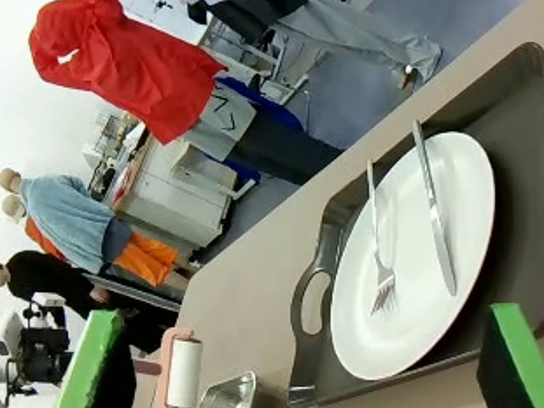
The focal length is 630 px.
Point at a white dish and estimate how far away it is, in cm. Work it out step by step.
Location: (378, 344)
Endpoints: (359, 378), (467, 134)
Apparent span = √((467 - 359)² + (378 - 134)²) = 267 px
Physical span ≈ 25.6 cm
Distance from the camera = focal length · physical span / apparent span = 630 · 25.6 / 267 = 60.4 cm
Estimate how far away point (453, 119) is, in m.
0.66
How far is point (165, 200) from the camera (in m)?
4.52
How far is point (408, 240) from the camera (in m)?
0.63
